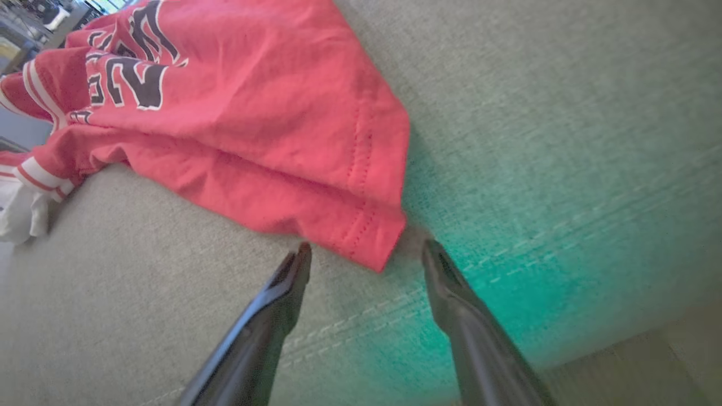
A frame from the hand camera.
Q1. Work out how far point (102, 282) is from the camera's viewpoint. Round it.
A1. ~16 centimeters.

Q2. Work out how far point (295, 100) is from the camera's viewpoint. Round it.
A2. ~11 centimeters.

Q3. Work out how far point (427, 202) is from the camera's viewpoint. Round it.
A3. ~11 centimeters.

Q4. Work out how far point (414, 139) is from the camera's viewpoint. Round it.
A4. ~11 centimeters.

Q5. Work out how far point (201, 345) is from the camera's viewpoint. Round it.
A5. ~13 centimeters.

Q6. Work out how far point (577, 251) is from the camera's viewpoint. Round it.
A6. ~9 centimeters.

